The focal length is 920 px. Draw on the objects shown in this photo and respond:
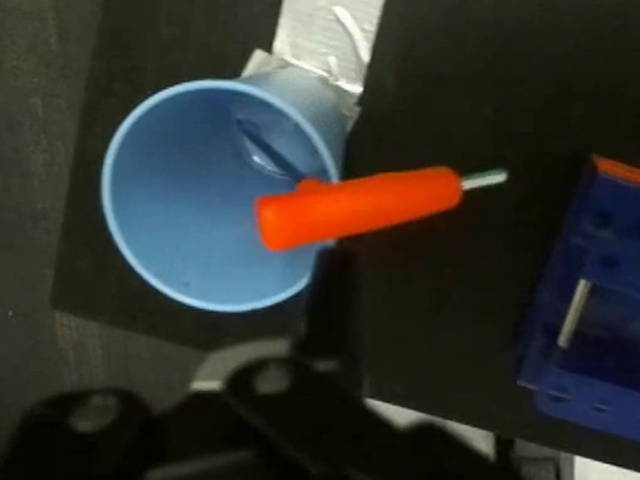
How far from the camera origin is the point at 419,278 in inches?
19.82

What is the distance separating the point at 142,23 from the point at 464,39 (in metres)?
0.16

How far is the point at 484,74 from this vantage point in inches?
17.94

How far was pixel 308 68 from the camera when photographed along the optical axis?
46.8 cm

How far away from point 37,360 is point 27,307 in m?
0.11

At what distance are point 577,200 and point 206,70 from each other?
0.20 meters

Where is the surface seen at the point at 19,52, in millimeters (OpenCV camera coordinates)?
(-467, -299, 1563)

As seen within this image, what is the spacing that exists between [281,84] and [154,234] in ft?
0.27

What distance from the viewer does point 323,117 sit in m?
0.39

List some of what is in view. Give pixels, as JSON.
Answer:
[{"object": "handle", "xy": [360, 206]}]

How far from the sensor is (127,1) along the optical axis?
476 mm

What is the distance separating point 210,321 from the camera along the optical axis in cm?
53.5

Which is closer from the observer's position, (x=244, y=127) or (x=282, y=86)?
(x=282, y=86)

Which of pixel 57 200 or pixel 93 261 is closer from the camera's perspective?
pixel 93 261

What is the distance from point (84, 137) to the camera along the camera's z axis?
504mm

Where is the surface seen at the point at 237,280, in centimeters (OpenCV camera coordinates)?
(-3.4, 1.7, 39.9)

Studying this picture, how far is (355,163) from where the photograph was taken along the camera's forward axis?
485 millimetres

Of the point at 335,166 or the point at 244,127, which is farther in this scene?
the point at 244,127
